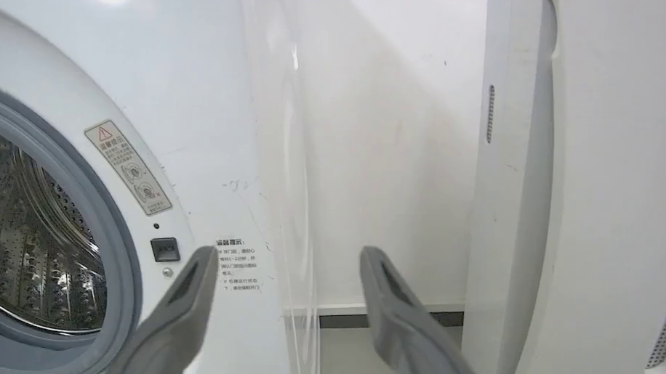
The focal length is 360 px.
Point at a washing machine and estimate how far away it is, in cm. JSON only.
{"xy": [227, 88], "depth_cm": 23.6}
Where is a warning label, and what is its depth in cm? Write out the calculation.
Position in the image: (128, 168)
Endpoints: (96, 124), (163, 211)
Size in the image = sqrt((163 - 96)^2 + (211 - 124)^2) = 110 px
Actual size ≈ 8.2 cm
Distance from the camera = focal length * actual size / size in the image = 360 * 8.2 / 110 = 26.8 cm
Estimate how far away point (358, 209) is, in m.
0.801
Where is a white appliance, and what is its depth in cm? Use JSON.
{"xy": [619, 196], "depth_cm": 38.0}
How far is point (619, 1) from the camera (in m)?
0.319
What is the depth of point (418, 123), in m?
0.714
